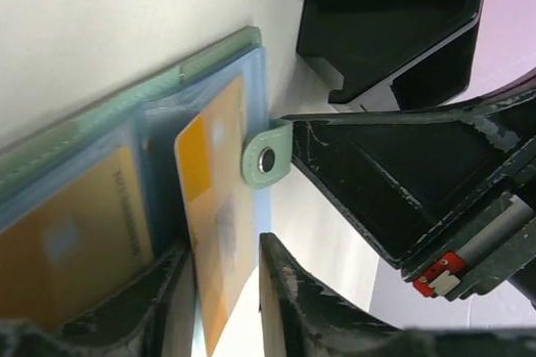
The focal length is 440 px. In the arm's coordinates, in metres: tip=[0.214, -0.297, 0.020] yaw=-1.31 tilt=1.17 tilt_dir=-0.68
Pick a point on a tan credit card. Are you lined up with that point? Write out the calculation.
Tan credit card: at (73, 252)
Where the gripper would land if lowered vertically: (220, 241)
Error right in the image ≈ -0.059 m
Error up in the image ≈ 0.021 m (measured in the arm's xy plane; from this camera angle, the point appears below the landing spot)
Image right, in the arm's axes = (cos(yaw), sin(yaw)) = (cos(-1.31), sin(-1.31)) = (0.258, -0.966)
Image up, in the arm's axes = (-sin(yaw), cos(yaw)) = (0.966, 0.258)
Move = error right × image right + error up × image up = -0.059 × (0.258, -0.966) + 0.021 × (0.966, 0.258) = (0.005, 0.062) m
Target = tip + move = (0.214, -0.297) + (0.005, 0.062) = (0.219, -0.235) m
Length of the move = √(0.005² + 0.062²) = 0.062 m
Lined up (within 0.02 m)? 0.062 ≥ 0.02, so no
